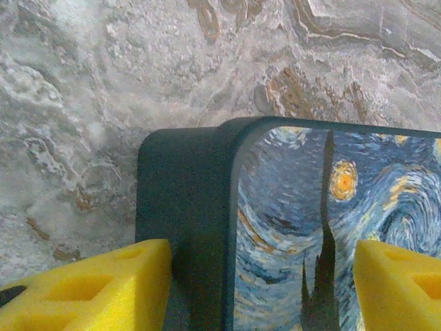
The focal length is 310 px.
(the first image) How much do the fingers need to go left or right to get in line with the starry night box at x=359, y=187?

Right: 0.030 m

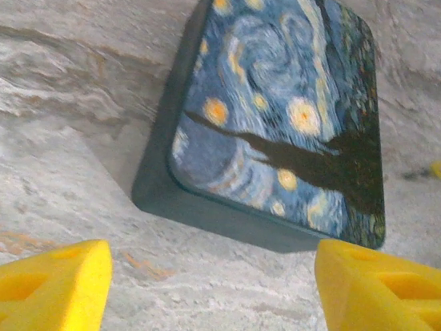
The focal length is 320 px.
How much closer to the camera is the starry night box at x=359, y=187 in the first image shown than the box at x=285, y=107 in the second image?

0.069 m

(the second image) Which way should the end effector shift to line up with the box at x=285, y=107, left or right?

Right

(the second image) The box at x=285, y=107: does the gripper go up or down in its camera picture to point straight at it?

Up

